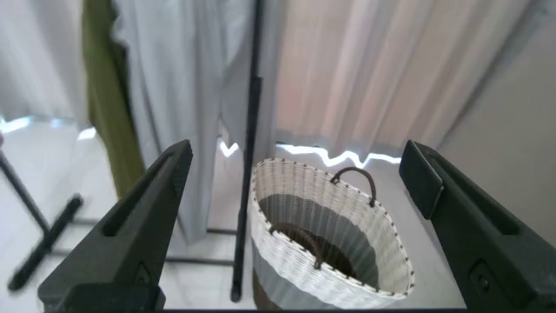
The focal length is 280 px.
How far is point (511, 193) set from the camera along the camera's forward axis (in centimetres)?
105.5

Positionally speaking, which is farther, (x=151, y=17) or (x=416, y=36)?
(x=416, y=36)

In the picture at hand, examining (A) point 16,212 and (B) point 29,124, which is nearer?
(A) point 16,212

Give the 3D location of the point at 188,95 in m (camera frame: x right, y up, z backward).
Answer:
(-0.193, 0.136, -0.621)

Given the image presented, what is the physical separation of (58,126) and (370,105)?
1763 millimetres

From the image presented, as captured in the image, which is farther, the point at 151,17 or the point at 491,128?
the point at 491,128

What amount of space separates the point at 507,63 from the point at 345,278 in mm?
1180

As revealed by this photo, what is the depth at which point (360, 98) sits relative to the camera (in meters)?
1.492

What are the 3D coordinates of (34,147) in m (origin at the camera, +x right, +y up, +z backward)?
(-1.257, 0.048, -1.438)

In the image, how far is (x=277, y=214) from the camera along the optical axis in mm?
1037

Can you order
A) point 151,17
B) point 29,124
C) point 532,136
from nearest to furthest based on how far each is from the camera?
point 151,17, point 532,136, point 29,124

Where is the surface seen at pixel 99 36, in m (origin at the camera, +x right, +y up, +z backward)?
(-0.345, 0.234, -0.542)

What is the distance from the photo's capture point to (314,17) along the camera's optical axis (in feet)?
4.103

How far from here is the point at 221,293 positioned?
1.009 m

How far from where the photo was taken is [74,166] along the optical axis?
138.2 cm

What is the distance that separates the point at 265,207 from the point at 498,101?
3.541ft

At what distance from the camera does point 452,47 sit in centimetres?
134.5

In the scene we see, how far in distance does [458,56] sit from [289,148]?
3.287 feet

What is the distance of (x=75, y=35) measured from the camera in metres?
1.299

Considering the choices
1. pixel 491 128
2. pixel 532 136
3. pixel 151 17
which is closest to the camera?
pixel 151 17

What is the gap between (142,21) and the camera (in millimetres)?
509

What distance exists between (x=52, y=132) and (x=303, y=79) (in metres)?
1.415

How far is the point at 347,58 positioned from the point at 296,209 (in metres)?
0.794
